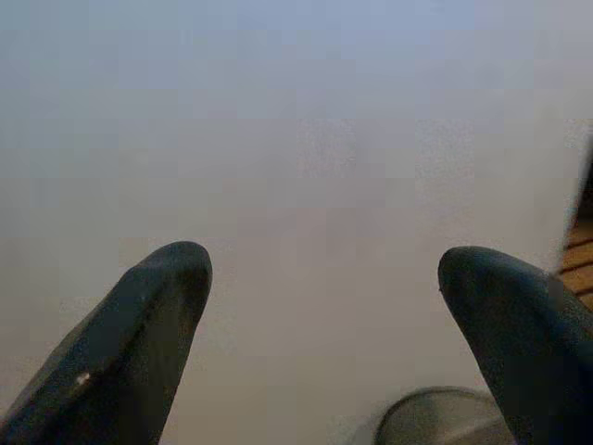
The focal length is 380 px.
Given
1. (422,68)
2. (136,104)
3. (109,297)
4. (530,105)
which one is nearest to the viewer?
(109,297)

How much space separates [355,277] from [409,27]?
28.6 cm

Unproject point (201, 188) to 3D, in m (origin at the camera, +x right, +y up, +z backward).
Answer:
(-0.098, 0.033, -0.374)

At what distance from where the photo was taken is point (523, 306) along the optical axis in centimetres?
7.1

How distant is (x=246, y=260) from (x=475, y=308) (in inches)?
13.76

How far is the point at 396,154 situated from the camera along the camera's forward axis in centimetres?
42.2

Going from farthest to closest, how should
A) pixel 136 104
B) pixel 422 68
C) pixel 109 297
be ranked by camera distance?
pixel 422 68
pixel 136 104
pixel 109 297

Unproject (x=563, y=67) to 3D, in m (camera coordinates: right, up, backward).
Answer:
(0.310, 0.182, -0.441)

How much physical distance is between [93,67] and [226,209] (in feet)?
0.554

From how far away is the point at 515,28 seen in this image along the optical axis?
399mm

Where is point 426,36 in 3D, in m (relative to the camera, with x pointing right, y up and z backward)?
(0.126, 0.185, -0.373)

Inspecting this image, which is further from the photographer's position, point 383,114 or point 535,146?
point 535,146

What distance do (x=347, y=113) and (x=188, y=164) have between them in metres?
0.167

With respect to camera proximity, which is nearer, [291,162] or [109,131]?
[109,131]

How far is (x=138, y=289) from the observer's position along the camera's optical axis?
0.071 meters

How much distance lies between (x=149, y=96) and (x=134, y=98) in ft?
0.040

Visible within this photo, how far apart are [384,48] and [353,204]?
165mm

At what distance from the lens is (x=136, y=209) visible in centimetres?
36.4

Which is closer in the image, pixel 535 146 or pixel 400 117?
pixel 400 117

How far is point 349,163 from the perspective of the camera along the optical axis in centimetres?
41.0

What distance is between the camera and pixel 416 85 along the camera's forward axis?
1.292 ft

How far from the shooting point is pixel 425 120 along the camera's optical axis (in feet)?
1.364

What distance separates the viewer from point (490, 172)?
474 millimetres
